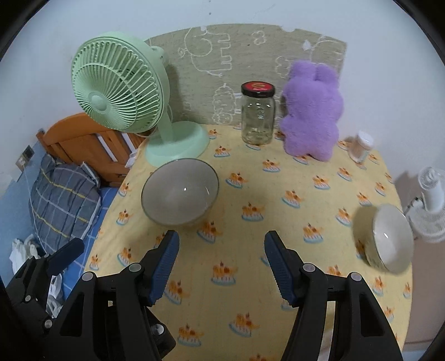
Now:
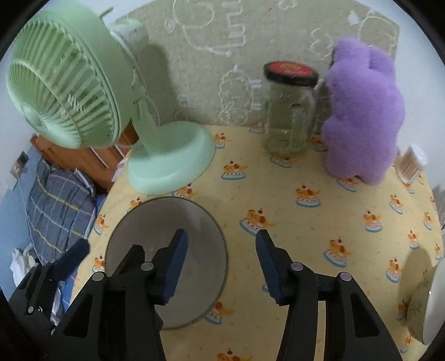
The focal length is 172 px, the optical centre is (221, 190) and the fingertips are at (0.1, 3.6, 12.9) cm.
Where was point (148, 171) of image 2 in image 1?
[163, 152]
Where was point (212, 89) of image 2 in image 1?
[207, 99]
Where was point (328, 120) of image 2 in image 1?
[284, 118]
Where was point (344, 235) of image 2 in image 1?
[297, 189]
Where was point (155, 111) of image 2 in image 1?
[170, 111]
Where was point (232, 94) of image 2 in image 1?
[222, 102]
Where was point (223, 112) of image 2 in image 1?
[215, 115]
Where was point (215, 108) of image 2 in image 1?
[210, 112]
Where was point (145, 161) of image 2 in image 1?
[159, 146]
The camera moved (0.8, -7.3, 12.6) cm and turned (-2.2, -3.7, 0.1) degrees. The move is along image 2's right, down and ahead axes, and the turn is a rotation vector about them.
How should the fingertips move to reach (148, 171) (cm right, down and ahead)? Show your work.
Same point in image 1: (163, 152)
Lens distortion: small
Without the rotation = (163, 152) rotated by (2.2, 3.7, -0.1) degrees = (175, 146)
Disparity in x = 175 - 148 = 27 px
Pixels from centre = 175 - 221 = -46 px
Depth = (focal length * move right - pixels from centre * move ahead) / disparity = (172 * 0.8 - (-46) * 12.6) / 27 = (137.6 - (-579.6)) / 27 = 717.2 / 27 = 26.6 cm
Right of the camera: about -12.1 cm
Down from the camera: about -3.1 cm
Offset = (right, down, depth) - fingertips = (-12.1, -3.1, 26.6) - (0.1, 3.6, 12.9) = (-12.2, -6.7, 13.7) cm
Between the fingers? no
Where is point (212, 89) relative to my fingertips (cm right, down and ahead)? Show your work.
Same point in image 1: (207, 99)
Lens distortion: too large to triangulate
Depth: about 27.2 cm
Right of the camera: about -1.7 cm
Down from the camera: about -18.3 cm
Offset = (right, down, depth) - fingertips = (-1.7, -18.3, 27.2) - (0.1, 3.6, 12.9) = (-1.8, -21.9, 14.3) cm
Between the fingers? no
